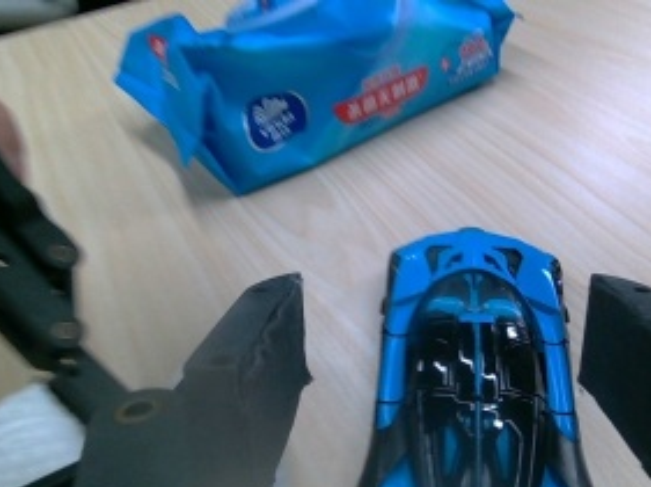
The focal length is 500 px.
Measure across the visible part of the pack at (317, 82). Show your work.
Real span ≈ 20.9 cm
Edges: (152, 115), (502, 47)
Span in the image = √((502 − 152)² + (115 − 47)²) = 357 px
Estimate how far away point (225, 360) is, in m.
0.064
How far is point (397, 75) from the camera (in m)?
0.270
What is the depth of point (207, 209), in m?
0.259
